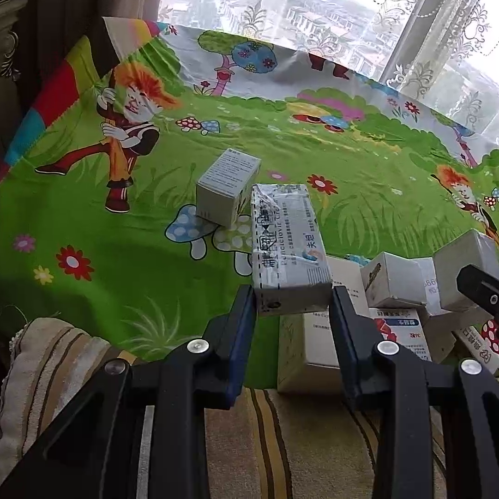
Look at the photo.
Prompt: hey which is further back, the green cartoon cloth or the small box @ column 227, row 190
Response: the small box

Prompt: How wide is the long white box @ column 287, row 250 where the fingers would close on it? (Unit: cm)
Response: approx. 3.3 centimetres

Prompt: From where this photo was taken, how far away is the long white box @ column 287, row 250? (Unit: cm)
Response: approx. 12.8 centimetres

